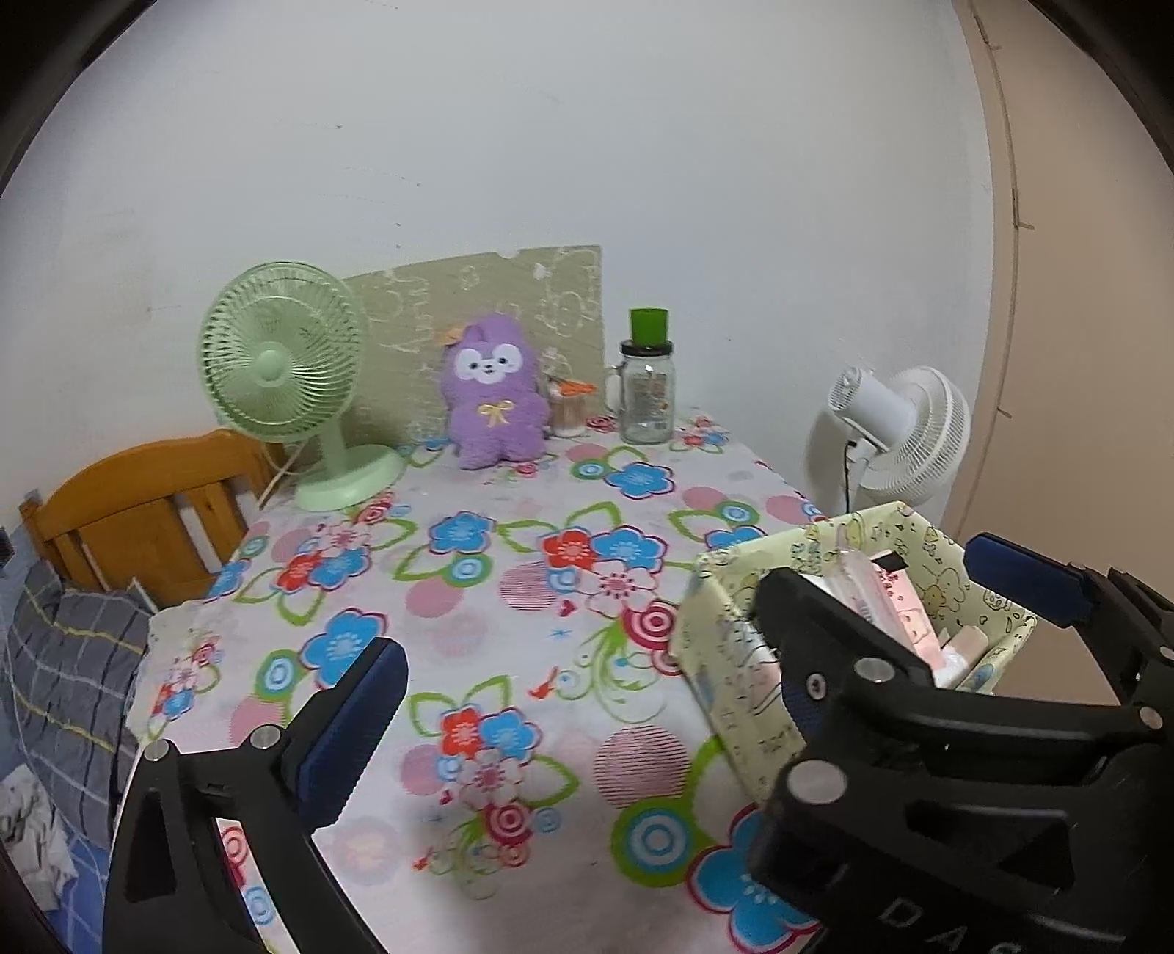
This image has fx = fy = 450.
With +z pointing forward from the camera, does the green lid have the greater z coordinate compared with the green desk fan?
1. yes
2. no
-> 1.
If this photo were flipped left to right, would the green lid appear to the left or right of the green desk fan?
1. left
2. right
-> 1.
If the purple plush toy were stacked directly on top of the green desk fan, which way would the purple plush toy have to shift sideways in the image: left or right?
1. right
2. left
-> 2.
